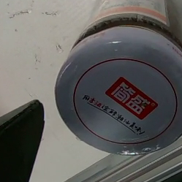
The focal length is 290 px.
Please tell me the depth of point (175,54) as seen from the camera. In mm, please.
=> approximately 107 mm
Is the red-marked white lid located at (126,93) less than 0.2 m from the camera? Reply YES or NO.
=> YES
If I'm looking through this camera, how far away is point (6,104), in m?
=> approximately 0.261 m
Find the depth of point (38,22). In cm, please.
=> approximately 21.3 cm
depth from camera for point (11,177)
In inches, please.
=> approximately 4.5 in
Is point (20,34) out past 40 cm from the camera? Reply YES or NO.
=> NO
